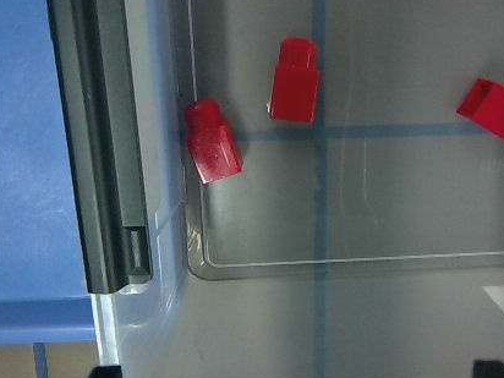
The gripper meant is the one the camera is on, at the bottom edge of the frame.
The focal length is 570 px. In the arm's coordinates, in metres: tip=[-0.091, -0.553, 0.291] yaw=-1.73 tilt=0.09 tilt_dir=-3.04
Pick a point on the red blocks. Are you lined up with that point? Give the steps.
Red blocks: at (294, 81)
Going straight down, the gripper lands at: (260, 172)
Gap right in the image ≈ 0.023 m
Gap up in the image ≈ 0.072 m
Image right, in the arm's axes = (cos(yaw), sin(yaw)) = (cos(-1.73), sin(-1.73)) = (-0.159, -0.987)
Image up, in the arm's axes = (-sin(yaw), cos(yaw)) = (0.987, -0.159)
Move = gap right · image right + gap up · image up = 0.023 · (-0.159, -0.987) + 0.072 · (0.987, -0.159) = (0.067, -0.034) m
Goal = tip + move = (-0.091, -0.553) + (0.067, -0.034) = (-0.024, -0.587) m
Distance to move = √(0.067² + (-0.034)²) = 0.075 m
Lined up (within 0.02 m)? 0.075 ≥ 0.02, so no
